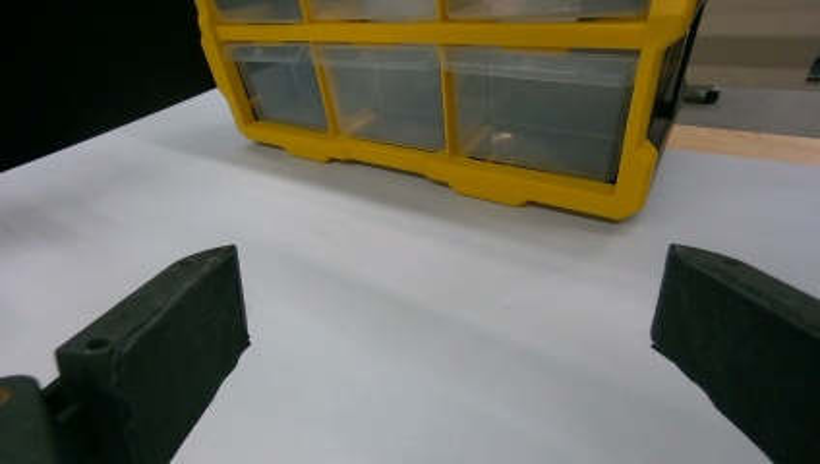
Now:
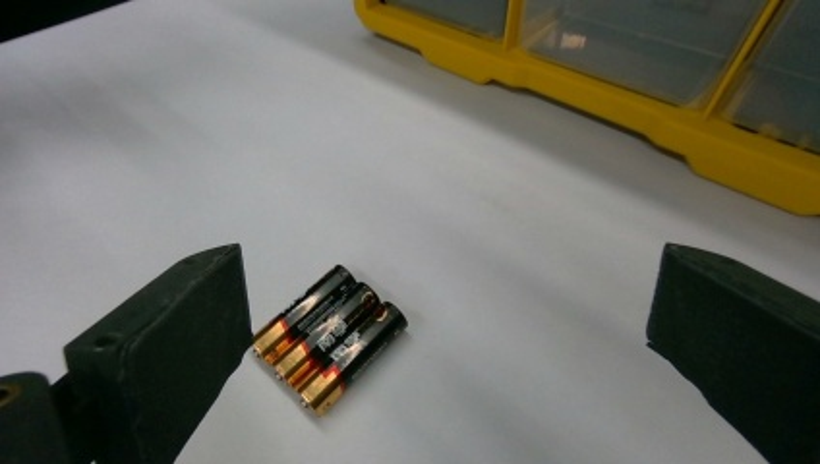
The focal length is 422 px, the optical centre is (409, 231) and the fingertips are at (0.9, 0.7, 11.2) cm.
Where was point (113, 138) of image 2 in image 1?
[45, 238]
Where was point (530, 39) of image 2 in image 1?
[351, 127]
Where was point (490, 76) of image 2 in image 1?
[327, 155]
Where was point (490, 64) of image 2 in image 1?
[325, 147]
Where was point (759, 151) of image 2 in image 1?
[483, 170]
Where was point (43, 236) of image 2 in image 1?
out of view
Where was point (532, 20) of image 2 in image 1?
[352, 114]
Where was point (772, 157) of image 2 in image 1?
[491, 172]
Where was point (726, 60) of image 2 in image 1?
[442, 117]
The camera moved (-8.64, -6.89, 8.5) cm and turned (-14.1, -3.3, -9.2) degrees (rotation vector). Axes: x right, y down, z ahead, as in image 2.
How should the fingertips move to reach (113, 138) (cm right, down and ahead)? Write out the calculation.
Same point in image 1: (45, 238)
Lens distortion: small
Corrected for the turn = (45, 238) rotated by (14.1, 3.3, 9.2) degrees = (83, 78)
Parallax in y = 78 - 138 = -60 px
Pixels from centre = 78 - 231 = -153 px
Depth = (focal length × move down - pixels from centre × move ahead) / parallax = (422 × (-6.89) - (-153) × 8.5) / (-60) = (-2907.58 - (-1300.5)) / (-60) = -1607.08 / (-60) = 26.8 cm
Right of the camera ≈ -19.0 cm
Down from the camera ≈ -6.0 cm
Offset = (right, down, depth) - fingertips = (-19.0, -6.0, 26.8) - (0.9, 0.7, 11.2) = (-19.9, -6.7, 15.6) cm
Between the fingers? no
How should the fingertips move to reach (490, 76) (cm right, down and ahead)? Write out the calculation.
Same point in image 1: (327, 155)
Lens distortion: small
Corrected for the turn = (327, 155) rotated by (14.1, 3.3, 9.2) degrees = (369, 31)
Parallax in x = 369 - 490 = -121 px
Pixels from centre = 369 - 409 = -40 px
Depth = (focal length × move right - pixels from centre × move ahead) / parallax = (422 × (-8.64) - (-40) × 8.5) / (-121) = (-3646.08 - (-340)) / (-121) = -3306.08 / (-121) = 27.3 cm
Right of the camera = (x - centre x) × depth / focal length = (490 - 409) × 27.3 / 422 = 5.2 cm
Down from the camera = (y - centre y) × depth / focal length = (76 - 231) × 27.3 / 422 = -10.0 cm
Offset = (right, down, depth) - fingertips = (5.2, -10.0, 27.3) - (0.9, 0.7, 11.2) = (4.3, -10.7, 16.1) cm
Between the fingers? no
